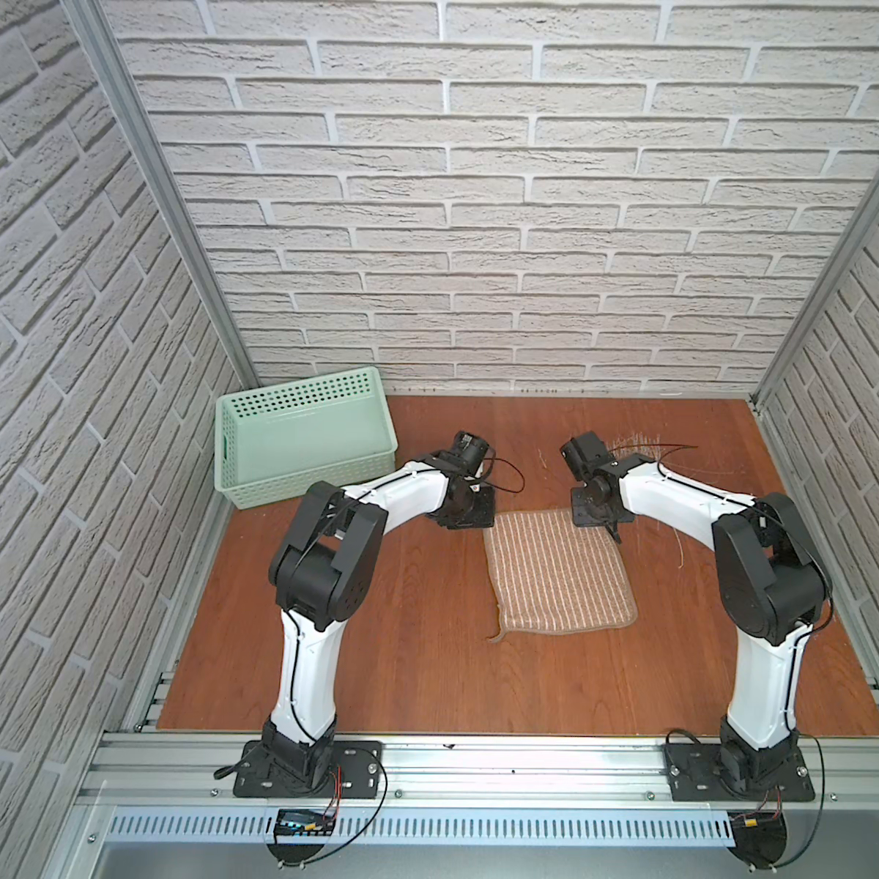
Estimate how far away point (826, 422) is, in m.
1.05
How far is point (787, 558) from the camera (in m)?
0.56
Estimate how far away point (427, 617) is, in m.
0.90
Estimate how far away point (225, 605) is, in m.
0.92
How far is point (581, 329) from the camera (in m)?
1.14
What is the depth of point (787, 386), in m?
1.18
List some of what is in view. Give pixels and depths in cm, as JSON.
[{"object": "mint green perforated plastic basket", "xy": [265, 443], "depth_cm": 115.8}, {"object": "aluminium mounting rail", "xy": [511, 782], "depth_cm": 75.7}]
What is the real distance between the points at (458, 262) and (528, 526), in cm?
52.1
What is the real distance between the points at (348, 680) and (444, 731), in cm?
17.0
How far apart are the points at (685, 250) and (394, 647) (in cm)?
88.3
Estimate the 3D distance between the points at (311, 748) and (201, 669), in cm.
32.1
